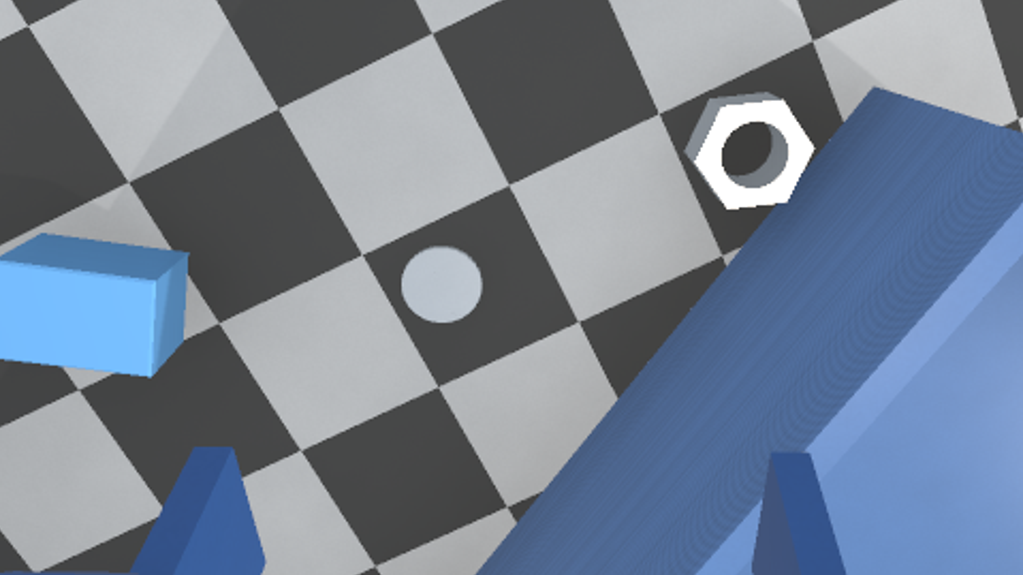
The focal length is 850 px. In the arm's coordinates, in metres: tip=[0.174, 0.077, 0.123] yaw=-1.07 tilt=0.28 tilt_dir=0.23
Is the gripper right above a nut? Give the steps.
Nut: at (776, 165)
Spot straight below the gripper: (507, 242)
Offset right in the picture ≈ 0.068 m
Offset up in the picture ≈ 0.022 m
Picture right, in the arm's axes = (cos(yaw), sin(yaw)) = (cos(-1.07), sin(-1.07)) = (0.480, -0.877)
Picture up, in the arm's axes = (-sin(yaw), cos(yaw)) = (0.877, 0.480)
Move = offset right × picture right + offset up × picture up = 0.068 × (0.480, -0.877) + 0.022 × (0.877, 0.480) = (0.052, -0.049) m
New position = tip + move = (0.174, 0.077) + (0.052, -0.049) = (0.226, 0.028) m
Length of the move = √(0.052² + (-0.049)²) = 0.071 m
Lined up (within 0.02 m)? 0.071 ≥ 0.02, so no
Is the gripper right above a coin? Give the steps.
Coin: at (441, 285)
Spot straight below the gripper: (507, 242)
Offset right in the picture ≈ -0.017 m
Offset up in the picture ≈ -0.011 m
Picture right, in the arm's axes = (cos(yaw), sin(yaw)) = (cos(-1.07), sin(-1.07)) = (0.480, -0.877)
Picture up, in the arm's axes = (-sin(yaw), cos(yaw)) = (0.877, 0.480)
Move = offset right × picture right + offset up × picture up = -0.017 × (0.480, -0.877) + (-0.011) × (0.877, 0.480) = (-0.018, 0.010) m
New position = tip + move = (0.174, 0.077) + (-0.018, 0.010) = (0.156, 0.087) m
Length of the move = √((-0.018)² + 0.010²) = 0.021 m
Lined up (within 0.02 m)? 0.021 ≥ 0.02, so no
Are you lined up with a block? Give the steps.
Block: at (88, 304)
Spot straight below the gripper: (507, 242)
Offset right in the picture ≈ -0.097 m
Offset up in the picture ≈ -0.006 m
Picture right, in the arm's axes = (cos(yaw), sin(yaw)) = (cos(-1.07), sin(-1.07)) = (0.480, -0.877)
Picture up, in the arm's axes = (-sin(yaw), cos(yaw)) = (0.877, 0.480)
Move = offset right × picture right + offset up × picture up = -0.097 × (0.480, -0.877) + (-0.006) × (0.877, 0.480) = (-0.052, 0.082) m
New position = tip + move = (0.174, 0.077) + (-0.052, 0.082) = (0.122, 0.159) m
Length of the move = √((-0.052)² + 0.082²) = 0.097 m
Lined up (within 0.02 m)? 0.097 ≥ 0.02, so no
